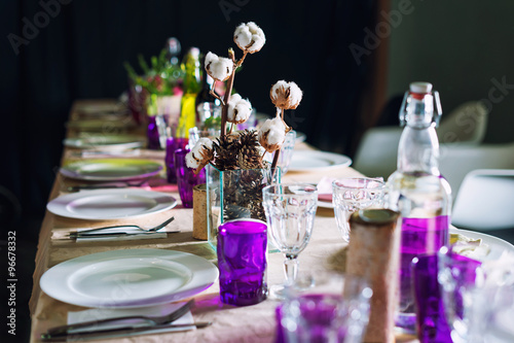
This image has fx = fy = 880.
(1) For the log: distance between the silver fork at (131, 317) and the linen napkin at (131, 312), in centimetres? Answer in JSON.
Solution: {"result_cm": 3.1}
(2) What distance is there between the white dinner plate at (127, 278) and the silver knife at (115, 332), in centimetres? Answer in JSON.
Solution: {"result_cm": 17.1}
(3) What's the spatial distance between pixel (377, 285) and the purple glass bottle at (418, 192), in centimetres? Answer in JSON.
Solution: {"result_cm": 15.6}
(4) What is the distance between the camera and the linen napkin at (131, 312), in centimetres? Answer in JSON.
Solution: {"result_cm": 119.7}
(5) How far is it from pixel (294, 219) over to pixel (434, 183), in centimetres? Answer in JSON.
Solution: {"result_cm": 20.6}
(6) camera-to-pixel (237, 165) minus camera-to-silver knife at (115, 332), in centimetres? Answer in JSON.
Solution: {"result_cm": 32.0}
